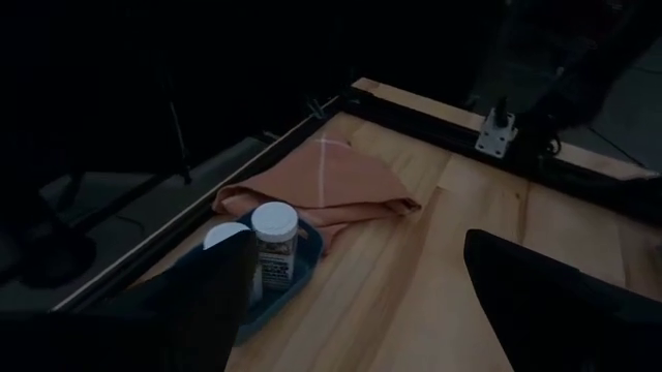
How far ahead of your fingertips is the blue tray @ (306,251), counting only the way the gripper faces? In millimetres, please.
259 millimetres

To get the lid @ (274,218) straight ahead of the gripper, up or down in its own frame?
down

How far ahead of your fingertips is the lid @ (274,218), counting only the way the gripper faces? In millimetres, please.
207 millimetres

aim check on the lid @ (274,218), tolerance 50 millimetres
no

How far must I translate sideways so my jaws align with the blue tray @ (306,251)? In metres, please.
left: 0.043 metres

